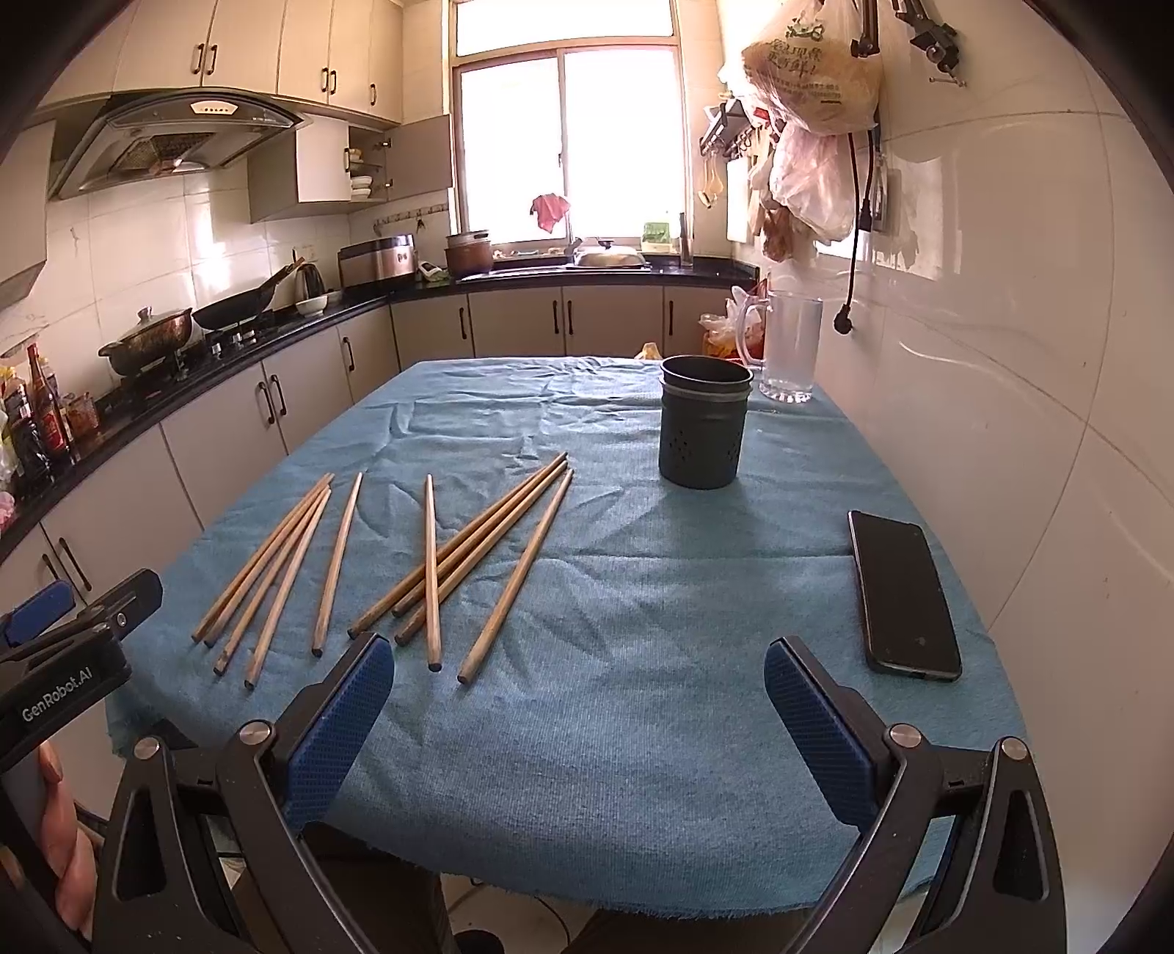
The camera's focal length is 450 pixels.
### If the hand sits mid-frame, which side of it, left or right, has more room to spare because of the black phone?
Left

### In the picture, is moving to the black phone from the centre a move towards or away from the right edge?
Towards

